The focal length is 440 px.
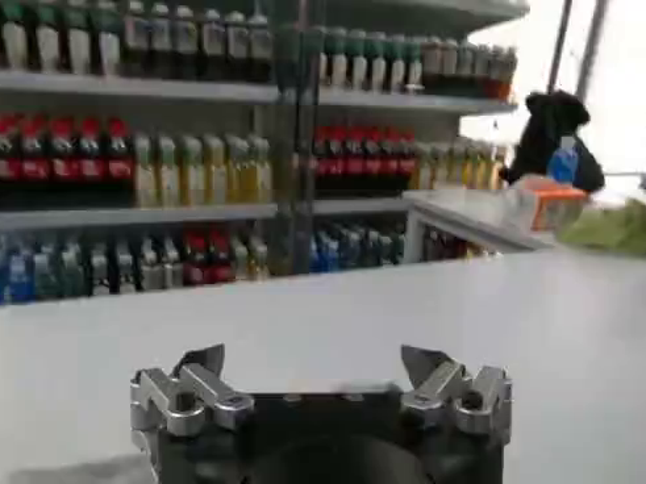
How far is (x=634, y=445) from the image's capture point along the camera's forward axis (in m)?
0.373

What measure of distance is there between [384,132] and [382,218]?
37.5cm

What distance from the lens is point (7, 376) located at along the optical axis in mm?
374

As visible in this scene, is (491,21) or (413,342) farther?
(491,21)

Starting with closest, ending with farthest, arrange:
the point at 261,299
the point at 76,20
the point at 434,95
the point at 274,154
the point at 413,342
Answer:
the point at 413,342
the point at 261,299
the point at 76,20
the point at 274,154
the point at 434,95

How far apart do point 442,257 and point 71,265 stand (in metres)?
1.327

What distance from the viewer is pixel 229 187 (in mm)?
1357

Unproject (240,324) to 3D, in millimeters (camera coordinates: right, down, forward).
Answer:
(-99, 98, 508)

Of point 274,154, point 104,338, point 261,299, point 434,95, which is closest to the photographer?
point 104,338

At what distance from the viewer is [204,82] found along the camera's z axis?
129.0 cm

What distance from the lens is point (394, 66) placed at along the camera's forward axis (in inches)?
59.58

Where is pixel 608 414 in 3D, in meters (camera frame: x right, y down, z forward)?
(0.257, 0.156, 0.408)

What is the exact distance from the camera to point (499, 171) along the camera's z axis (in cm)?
162.3

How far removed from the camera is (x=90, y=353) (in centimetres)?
42.4

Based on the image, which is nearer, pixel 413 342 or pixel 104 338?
pixel 104 338

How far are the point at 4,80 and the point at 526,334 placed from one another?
1.274 metres

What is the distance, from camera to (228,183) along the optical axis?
1352 mm

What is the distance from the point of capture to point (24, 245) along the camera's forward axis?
127.6 cm

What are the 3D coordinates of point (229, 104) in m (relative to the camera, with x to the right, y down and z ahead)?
(-0.350, -0.511, 1.597)

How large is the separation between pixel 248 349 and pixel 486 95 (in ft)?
5.272

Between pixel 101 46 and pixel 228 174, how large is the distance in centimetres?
48.7

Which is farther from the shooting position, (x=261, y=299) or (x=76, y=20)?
(x=76, y=20)

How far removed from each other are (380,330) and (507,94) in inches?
60.81
